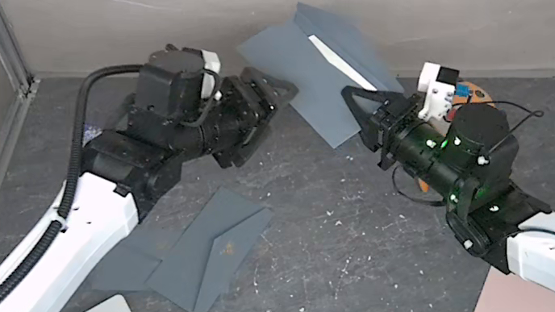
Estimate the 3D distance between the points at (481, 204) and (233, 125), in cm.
29.1
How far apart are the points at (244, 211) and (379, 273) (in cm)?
24.8
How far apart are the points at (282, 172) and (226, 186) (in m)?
0.11
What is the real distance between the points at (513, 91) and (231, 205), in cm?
63.0
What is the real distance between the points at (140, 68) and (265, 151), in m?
0.56
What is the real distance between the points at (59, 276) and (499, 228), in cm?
42.3
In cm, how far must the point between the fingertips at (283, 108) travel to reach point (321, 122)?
5.3
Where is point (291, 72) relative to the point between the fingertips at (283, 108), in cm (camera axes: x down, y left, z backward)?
-5.0, -1.1, -3.4
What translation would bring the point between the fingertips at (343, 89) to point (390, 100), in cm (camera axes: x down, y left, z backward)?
1.5, -5.3, 4.1
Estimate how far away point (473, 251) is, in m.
0.62
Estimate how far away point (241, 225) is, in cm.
99.1
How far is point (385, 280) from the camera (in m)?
0.95
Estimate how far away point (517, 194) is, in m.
0.64
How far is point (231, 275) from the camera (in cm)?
94.8
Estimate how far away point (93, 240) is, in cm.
50.1
